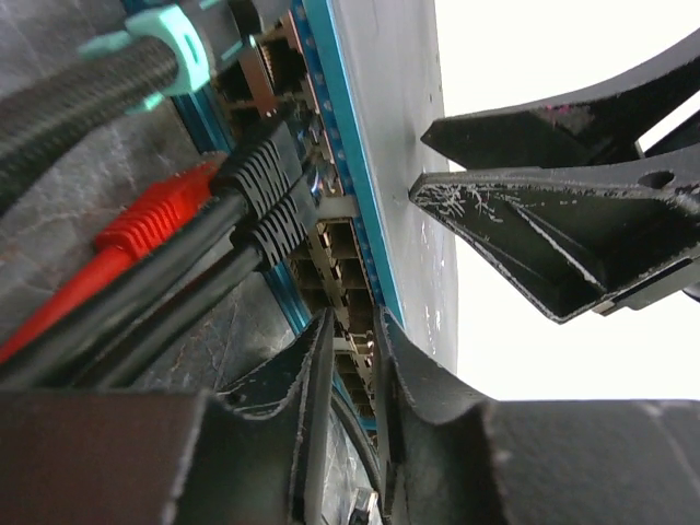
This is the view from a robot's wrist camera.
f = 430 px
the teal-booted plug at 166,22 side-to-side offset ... 0.026 metres left
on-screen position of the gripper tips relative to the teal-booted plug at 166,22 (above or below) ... below
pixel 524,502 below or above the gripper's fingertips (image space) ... below
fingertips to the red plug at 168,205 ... 0.080 metres
